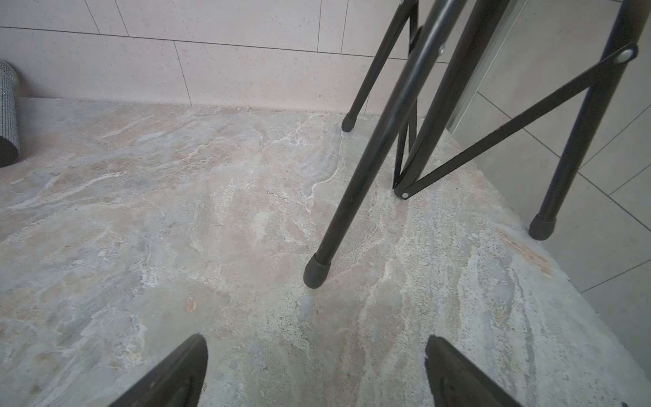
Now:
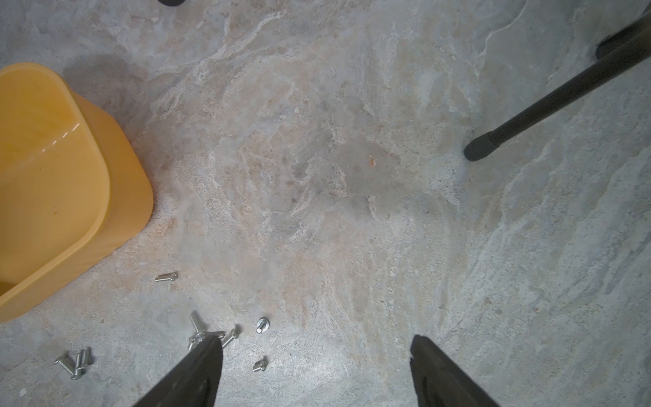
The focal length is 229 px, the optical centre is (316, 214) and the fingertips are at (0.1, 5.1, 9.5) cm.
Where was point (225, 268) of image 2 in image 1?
out of view
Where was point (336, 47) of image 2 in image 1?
[171, 195]
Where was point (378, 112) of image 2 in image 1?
[207, 248]
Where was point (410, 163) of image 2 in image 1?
[242, 300]
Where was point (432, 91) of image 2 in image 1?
[268, 225]
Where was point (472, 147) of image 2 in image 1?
[307, 272]
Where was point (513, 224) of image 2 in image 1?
[382, 365]
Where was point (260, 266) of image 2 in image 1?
out of view
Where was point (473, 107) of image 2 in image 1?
[309, 236]
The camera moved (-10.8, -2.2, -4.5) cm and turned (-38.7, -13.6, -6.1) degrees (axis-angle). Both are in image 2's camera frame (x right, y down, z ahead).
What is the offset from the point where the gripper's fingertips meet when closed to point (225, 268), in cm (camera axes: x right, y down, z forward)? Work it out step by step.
Same point in image 1: out of view, so can't triangulate
Estimated depth ≈ 24.2 cm
Right of the camera ≈ -9.6 cm
Down from the camera ≈ 5.2 cm
Offset = (right, down, depth) - fingertips = (-9.6, 5.2, 24.2) - (0.1, 5.1, 9.5) = (-9.7, 0.1, 14.7) cm
Would closing now pinch that exact spot? no
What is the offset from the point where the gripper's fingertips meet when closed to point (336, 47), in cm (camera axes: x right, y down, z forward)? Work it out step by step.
Same point in image 1: (171, 195)
Lens distortion: small
Corrected for the turn = (171, 195) rotated by (38.7, 13.6, 6.1) degrees = (215, -4)
Disparity in x = 215 - 336 = -121 px
Pixels from centre = 215 - 316 = -101 px
Depth = (focal length × move right - pixels from centre × move ahead) / disparity = (229 × (-10.8) - (-101) × (-4.5)) / (-121) = (-2473.2 - 454.5) / (-121) = -2927.7 / (-121) = 24.2 cm
Right of the camera ≈ 2.1 cm
Down from the camera ≈ -16.6 cm
Offset = (right, down, depth) - fingertips = (2.1, -16.6, 24.2) - (0.1, 5.1, 9.5) = (2.0, -21.7, 14.7) cm
Would closing now pinch that exact spot? no
